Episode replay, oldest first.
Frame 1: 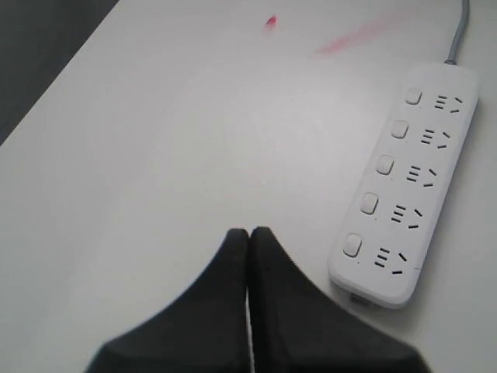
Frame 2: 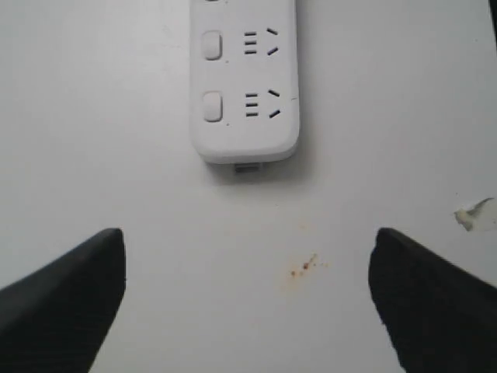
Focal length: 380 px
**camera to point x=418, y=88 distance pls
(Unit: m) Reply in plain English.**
From the lens, point x=418, y=88 is about 0.268 m away.

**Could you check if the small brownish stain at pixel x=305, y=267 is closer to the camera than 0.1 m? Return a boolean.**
False

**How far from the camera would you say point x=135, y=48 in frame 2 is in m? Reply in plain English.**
In camera coordinates, point x=135, y=48 in frame 2 has a depth of 0.299 m.

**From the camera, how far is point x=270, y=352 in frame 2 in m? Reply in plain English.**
By my estimate, point x=270, y=352 in frame 2 is 0.245 m from the camera.

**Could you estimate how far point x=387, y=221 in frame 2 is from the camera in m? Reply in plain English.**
The photo places point x=387, y=221 in frame 2 at a depth of 0.254 m.

